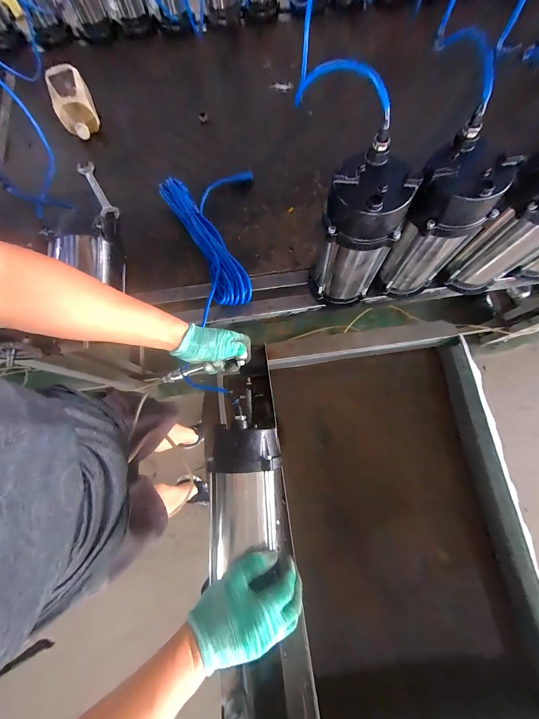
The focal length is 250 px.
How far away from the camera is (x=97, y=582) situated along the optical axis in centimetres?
42.5

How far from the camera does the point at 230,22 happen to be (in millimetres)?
799

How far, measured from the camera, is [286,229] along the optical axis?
2.066 feet

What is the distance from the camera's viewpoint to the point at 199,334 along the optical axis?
1.397 feet

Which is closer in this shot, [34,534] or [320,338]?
[34,534]

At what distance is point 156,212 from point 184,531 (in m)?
1.283

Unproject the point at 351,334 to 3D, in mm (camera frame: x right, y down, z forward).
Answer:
(180, -55, 558)

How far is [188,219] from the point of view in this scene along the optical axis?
0.579m

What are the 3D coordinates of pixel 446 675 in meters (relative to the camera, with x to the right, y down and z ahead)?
(0.377, 0.671, 0.537)

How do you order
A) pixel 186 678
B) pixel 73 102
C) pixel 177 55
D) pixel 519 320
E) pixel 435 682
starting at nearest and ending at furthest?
pixel 186 678 → pixel 435 682 → pixel 73 102 → pixel 177 55 → pixel 519 320

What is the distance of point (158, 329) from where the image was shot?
0.391 m

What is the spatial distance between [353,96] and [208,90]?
0.472 metres

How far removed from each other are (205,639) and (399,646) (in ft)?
2.017

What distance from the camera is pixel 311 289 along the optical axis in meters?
0.580

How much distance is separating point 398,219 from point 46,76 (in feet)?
3.294

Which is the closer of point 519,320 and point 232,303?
point 232,303

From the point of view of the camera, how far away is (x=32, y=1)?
69.7cm

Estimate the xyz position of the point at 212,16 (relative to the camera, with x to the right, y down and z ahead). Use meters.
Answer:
(-0.177, -1.067, 0.787)

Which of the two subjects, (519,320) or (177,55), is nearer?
(177,55)

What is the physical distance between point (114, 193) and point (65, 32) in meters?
0.565

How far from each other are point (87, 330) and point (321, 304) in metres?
0.440

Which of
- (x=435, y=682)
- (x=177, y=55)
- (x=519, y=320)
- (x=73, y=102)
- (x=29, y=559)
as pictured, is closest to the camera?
(x=29, y=559)

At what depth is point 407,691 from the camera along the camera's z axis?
53.8 centimetres
